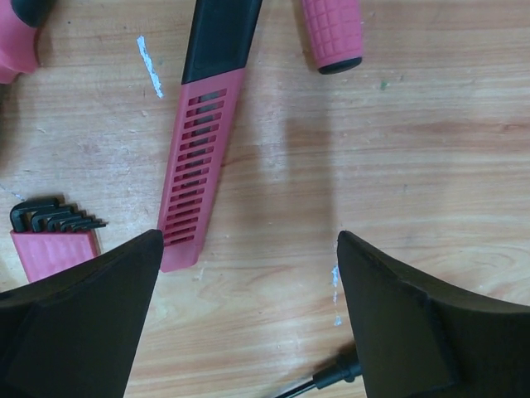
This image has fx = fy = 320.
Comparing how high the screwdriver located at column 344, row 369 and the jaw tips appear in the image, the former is lower.
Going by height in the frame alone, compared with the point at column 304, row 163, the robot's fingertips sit lower.
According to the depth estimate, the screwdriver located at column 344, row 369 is 0.192m from the camera.
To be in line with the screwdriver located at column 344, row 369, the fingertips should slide 0.056m to the right.
